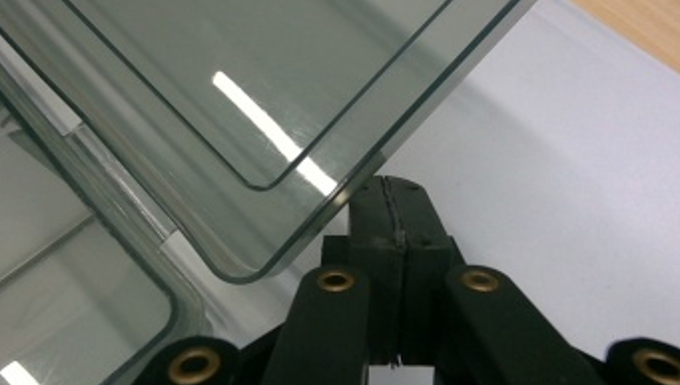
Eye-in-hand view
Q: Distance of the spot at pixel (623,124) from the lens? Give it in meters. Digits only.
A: 0.148
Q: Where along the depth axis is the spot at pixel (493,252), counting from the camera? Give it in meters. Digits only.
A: 0.124
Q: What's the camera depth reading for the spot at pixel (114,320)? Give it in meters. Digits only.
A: 0.107
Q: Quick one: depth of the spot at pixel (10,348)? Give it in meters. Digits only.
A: 0.102
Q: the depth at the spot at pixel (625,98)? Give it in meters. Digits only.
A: 0.152
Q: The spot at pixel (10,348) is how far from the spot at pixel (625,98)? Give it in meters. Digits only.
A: 0.199
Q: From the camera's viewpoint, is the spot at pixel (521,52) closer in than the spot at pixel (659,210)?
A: no
